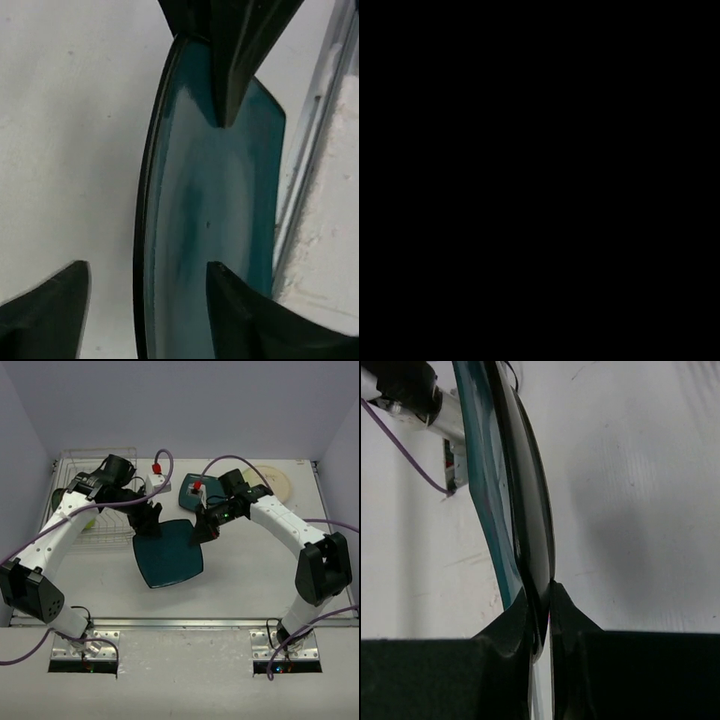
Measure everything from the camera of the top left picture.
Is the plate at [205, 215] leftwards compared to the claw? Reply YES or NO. NO.
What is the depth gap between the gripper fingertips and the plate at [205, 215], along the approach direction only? That'd be 1.5 in.
